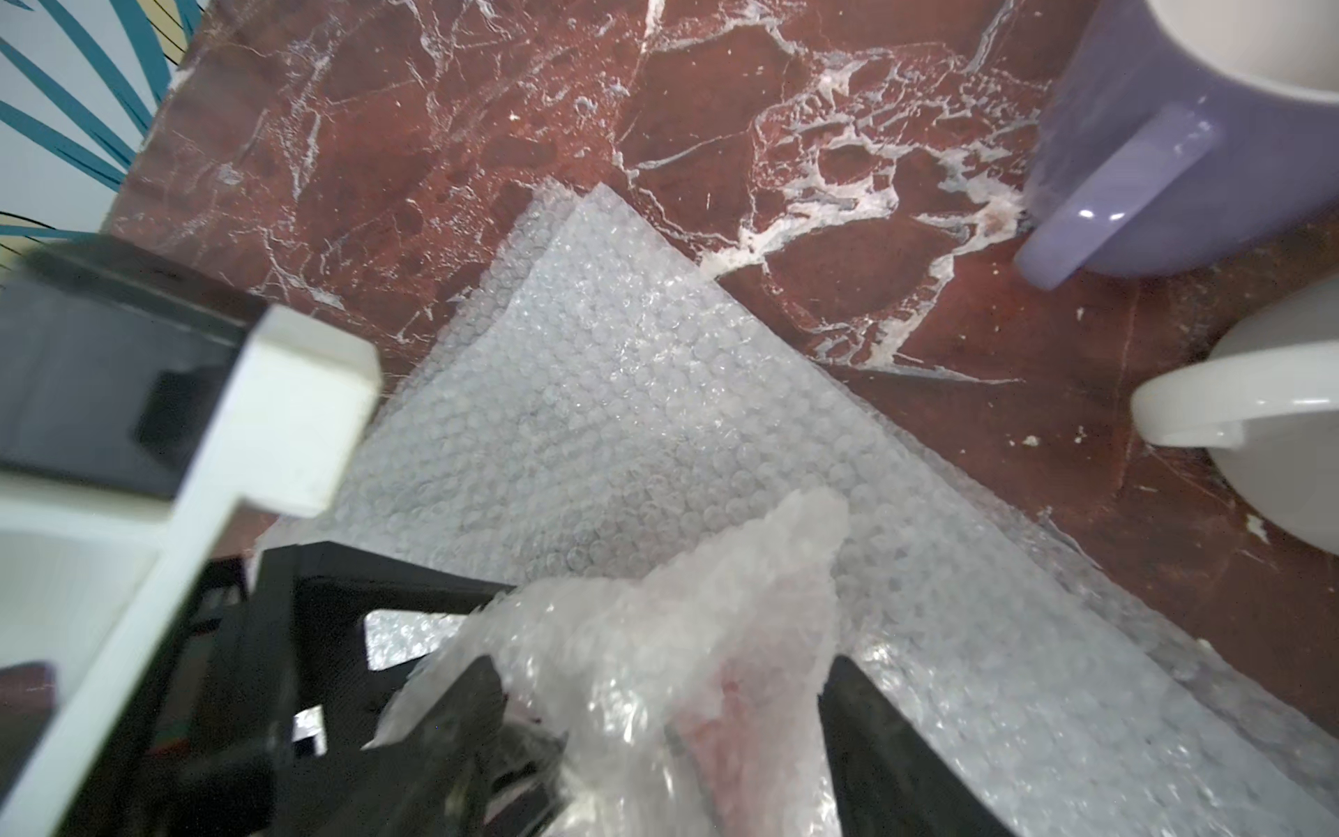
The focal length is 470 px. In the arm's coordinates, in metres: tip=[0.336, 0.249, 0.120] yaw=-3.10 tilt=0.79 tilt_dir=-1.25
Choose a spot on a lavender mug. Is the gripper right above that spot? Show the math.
Lavender mug: at (1188, 146)
Where the gripper would land: (728, 622)
Gap right in the picture ≈ 0.129 m
Gap up in the picture ≈ 0.116 m
Picture right, in the arm's axes = (cos(yaw), sin(yaw)) = (cos(-3.10), sin(-3.10)) = (-0.999, -0.042)
Picture up, in the arm's axes = (-sin(yaw), cos(yaw)) = (0.042, -0.999)
Move = gap right · picture right + gap up · picture up = 0.129 · (-0.999, -0.042) + 0.116 · (0.042, -0.999) = (-0.124, -0.121) m
Goal = tip + move = (0.336, 0.249) + (-0.124, -0.121) = (0.212, 0.128) m
Distance to move = √((-0.124)² + (-0.121)²) = 0.173 m
Lined up (within 0.02 m)? 0.173 ≥ 0.02, so no
